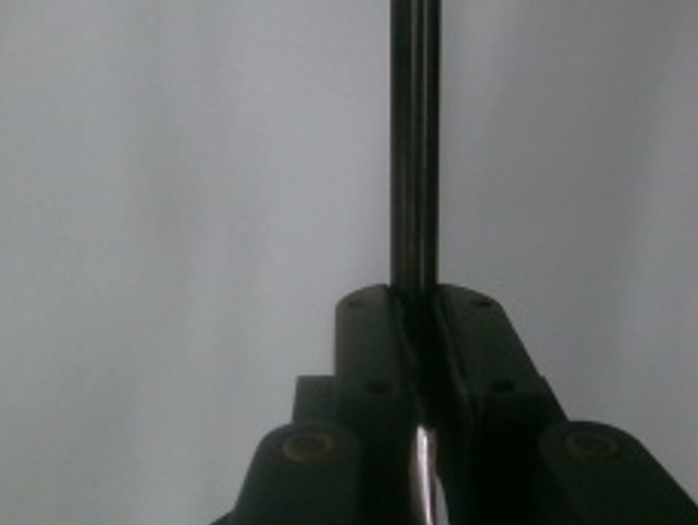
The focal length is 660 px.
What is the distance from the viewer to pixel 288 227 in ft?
0.544

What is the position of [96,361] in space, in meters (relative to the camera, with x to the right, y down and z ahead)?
(-0.061, 0.024, 0.159)

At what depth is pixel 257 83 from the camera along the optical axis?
0.167 meters

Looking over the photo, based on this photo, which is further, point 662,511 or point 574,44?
point 574,44

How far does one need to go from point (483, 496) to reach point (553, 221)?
11.1 cm

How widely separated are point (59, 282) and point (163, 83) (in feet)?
0.178

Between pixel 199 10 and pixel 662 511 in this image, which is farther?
pixel 199 10

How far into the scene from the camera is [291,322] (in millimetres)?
165

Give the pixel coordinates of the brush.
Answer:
(416, 102)

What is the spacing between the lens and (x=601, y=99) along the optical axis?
0.176m

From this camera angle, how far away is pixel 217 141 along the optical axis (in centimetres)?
16.5

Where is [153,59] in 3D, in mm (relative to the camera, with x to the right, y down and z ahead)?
(-48, -49, 165)

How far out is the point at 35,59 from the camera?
6.37 inches

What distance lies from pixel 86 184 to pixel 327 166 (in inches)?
2.31

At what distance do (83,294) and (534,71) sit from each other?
0.417ft

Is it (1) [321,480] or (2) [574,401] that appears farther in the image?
(2) [574,401]

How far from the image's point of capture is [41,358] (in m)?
0.158

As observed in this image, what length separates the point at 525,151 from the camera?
0.568 ft
